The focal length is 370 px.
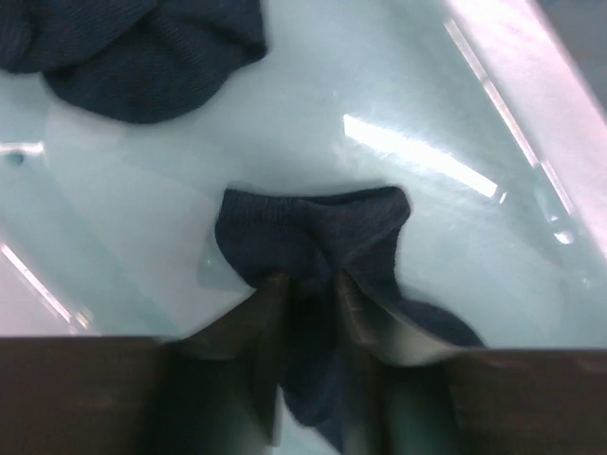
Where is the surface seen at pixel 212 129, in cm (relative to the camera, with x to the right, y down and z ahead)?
(-3.6, -3.7, 13.8)

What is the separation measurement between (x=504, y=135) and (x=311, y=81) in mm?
74

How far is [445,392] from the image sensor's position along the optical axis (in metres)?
0.031

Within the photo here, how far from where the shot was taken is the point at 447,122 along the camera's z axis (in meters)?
0.136

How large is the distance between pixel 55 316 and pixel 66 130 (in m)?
0.079

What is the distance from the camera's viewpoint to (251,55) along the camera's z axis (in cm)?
12.7

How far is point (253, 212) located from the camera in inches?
5.29

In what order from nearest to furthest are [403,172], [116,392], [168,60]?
[116,392], [168,60], [403,172]

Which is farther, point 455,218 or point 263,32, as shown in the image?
point 455,218

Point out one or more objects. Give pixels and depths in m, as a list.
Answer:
- dark navy sock [314,227]: 0.130 m

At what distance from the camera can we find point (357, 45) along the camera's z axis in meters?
0.130

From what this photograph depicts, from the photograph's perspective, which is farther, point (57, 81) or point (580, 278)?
point (580, 278)

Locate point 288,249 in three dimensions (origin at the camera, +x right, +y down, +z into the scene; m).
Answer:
(-0.007, 0.008, 0.134)

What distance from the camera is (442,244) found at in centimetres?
14.8

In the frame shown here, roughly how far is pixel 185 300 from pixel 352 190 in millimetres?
83

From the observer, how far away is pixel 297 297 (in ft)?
0.447

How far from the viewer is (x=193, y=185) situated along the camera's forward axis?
143 millimetres

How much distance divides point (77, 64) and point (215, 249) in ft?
0.255
